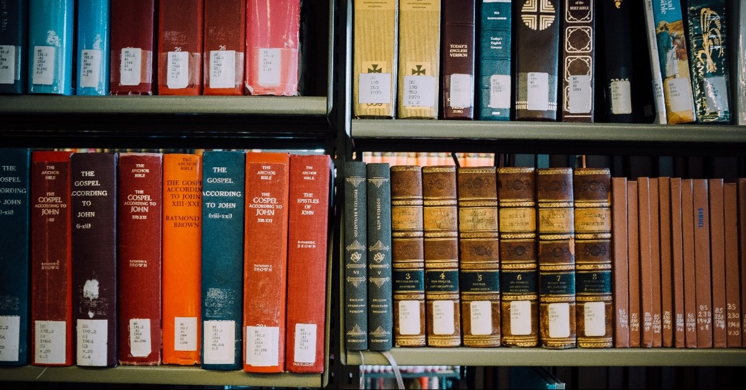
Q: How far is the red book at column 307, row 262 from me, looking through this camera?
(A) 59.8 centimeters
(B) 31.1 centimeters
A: (A) 59.8 centimeters
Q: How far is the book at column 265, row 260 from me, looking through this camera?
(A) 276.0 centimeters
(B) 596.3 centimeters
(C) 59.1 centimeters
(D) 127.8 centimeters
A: (C) 59.1 centimeters
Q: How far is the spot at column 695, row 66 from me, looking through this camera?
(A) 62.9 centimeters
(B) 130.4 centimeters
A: (A) 62.9 centimeters
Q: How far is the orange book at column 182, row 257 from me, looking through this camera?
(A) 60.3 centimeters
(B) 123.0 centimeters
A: (A) 60.3 centimeters
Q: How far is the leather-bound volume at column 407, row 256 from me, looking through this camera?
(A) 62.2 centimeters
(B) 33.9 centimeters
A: (A) 62.2 centimeters
